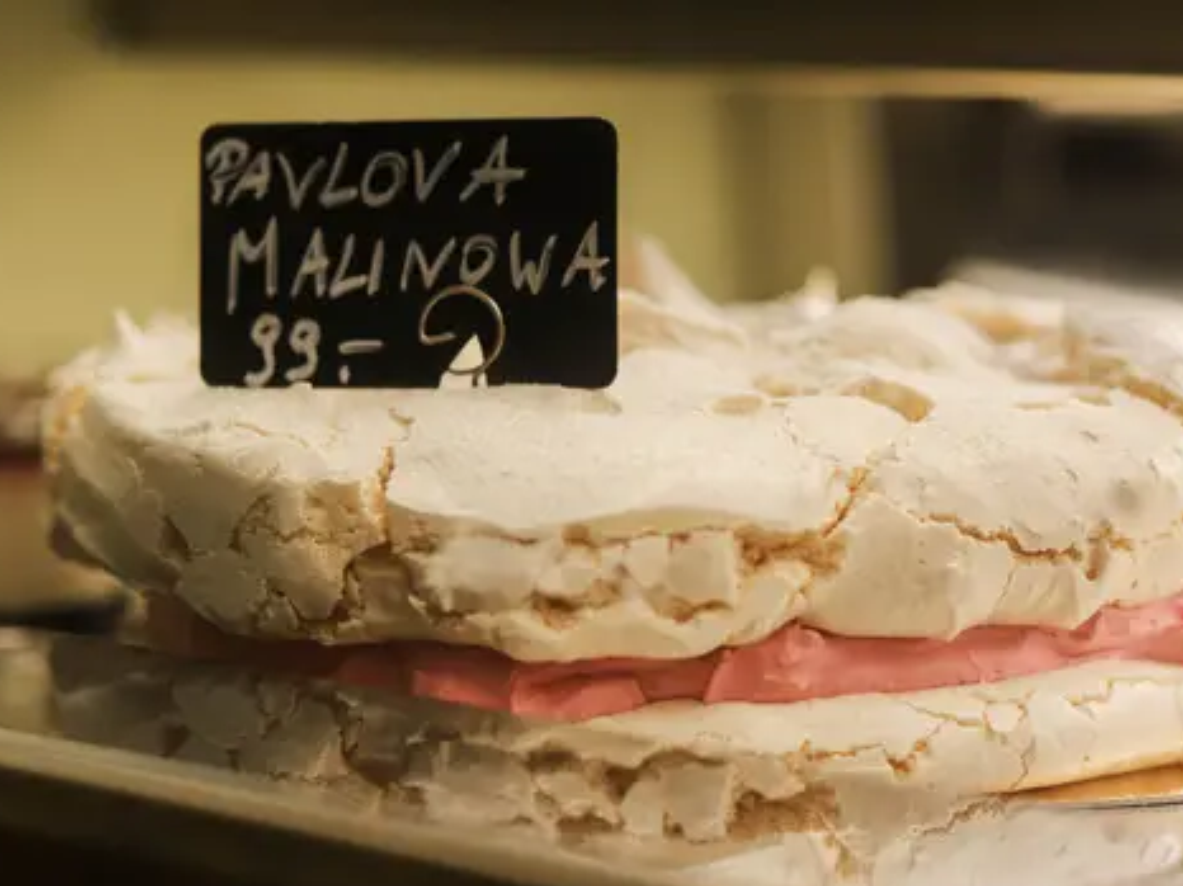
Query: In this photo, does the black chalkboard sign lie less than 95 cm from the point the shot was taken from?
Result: yes
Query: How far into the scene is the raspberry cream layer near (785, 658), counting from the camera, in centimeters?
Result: 58.5
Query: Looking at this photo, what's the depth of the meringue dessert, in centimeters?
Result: 57.1
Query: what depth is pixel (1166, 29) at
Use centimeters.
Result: 58.7
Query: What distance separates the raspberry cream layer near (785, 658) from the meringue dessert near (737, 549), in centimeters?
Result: 2.7
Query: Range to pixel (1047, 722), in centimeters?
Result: 59.9
